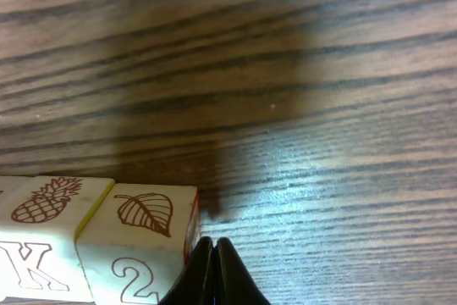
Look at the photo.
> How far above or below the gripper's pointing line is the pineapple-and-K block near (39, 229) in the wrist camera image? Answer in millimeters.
In the eye-in-hand camera, the up/down gap between the gripper's aim and the pineapple-and-K block near (39, 229) is 17 mm up.
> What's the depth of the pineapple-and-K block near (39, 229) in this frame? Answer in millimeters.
Relative to the camera, the pineapple-and-K block near (39, 229) sits at a depth of 79 mm.
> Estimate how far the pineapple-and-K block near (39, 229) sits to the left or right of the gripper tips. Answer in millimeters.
The side offset from the fingertips to the pineapple-and-K block near (39, 229) works out to 50 mm left.
